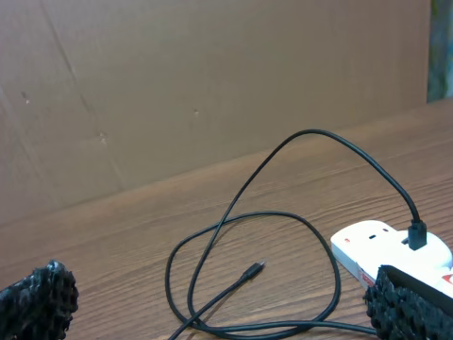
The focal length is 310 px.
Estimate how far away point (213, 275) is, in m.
0.36
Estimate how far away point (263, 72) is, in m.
0.58
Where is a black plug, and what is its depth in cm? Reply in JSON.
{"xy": [416, 230], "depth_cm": 25.7}
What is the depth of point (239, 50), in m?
0.56
